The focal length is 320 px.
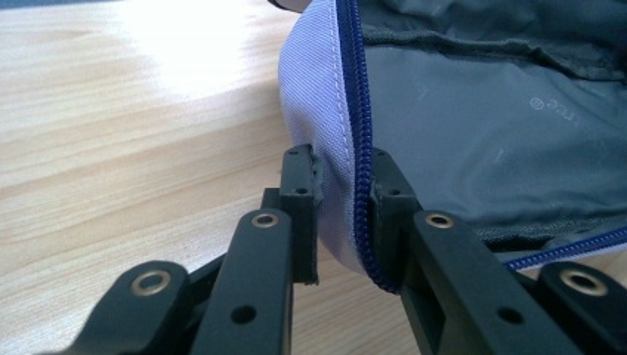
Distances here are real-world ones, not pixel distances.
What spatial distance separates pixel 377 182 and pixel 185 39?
24.4cm

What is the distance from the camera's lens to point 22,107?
20.2 cm

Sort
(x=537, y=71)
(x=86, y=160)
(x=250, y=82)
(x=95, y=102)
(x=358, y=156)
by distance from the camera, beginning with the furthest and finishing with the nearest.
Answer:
1. (x=250, y=82)
2. (x=95, y=102)
3. (x=86, y=160)
4. (x=537, y=71)
5. (x=358, y=156)

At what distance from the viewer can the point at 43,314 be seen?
0.15 metres

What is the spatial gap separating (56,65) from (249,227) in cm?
24.2

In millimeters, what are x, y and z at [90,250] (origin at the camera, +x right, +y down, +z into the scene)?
(-115, 38, 165)

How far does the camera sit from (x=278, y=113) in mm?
240

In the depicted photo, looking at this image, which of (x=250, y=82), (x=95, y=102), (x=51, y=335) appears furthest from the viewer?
(x=250, y=82)

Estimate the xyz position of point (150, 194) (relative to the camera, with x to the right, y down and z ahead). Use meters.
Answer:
(-0.096, 0.010, 0.187)

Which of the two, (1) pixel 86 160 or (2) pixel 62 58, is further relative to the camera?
(2) pixel 62 58

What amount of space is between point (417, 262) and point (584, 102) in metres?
0.17

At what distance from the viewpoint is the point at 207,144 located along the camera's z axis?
213 millimetres

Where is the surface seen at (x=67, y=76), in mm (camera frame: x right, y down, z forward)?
(-171, -71, 221)

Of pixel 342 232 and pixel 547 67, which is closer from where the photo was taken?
pixel 342 232

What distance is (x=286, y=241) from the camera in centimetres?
6.7

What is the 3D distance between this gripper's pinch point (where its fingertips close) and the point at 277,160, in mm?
112

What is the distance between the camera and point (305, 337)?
0.16 metres

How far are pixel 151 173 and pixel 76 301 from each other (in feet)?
0.25

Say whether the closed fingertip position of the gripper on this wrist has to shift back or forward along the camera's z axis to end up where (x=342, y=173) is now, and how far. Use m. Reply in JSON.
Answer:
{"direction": "back", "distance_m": 0.018}

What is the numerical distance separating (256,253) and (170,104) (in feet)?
0.64

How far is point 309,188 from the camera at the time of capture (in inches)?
3.32

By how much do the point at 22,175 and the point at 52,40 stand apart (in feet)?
0.39

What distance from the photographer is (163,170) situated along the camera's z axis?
0.646ft

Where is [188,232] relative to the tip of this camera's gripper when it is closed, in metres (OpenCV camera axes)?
(-0.080, 0.029, 0.068)

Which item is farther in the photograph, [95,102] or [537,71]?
[95,102]

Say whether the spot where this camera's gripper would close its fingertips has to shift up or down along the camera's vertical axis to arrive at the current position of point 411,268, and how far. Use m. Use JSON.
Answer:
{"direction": "down", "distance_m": 0.020}

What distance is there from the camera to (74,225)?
0.17 m
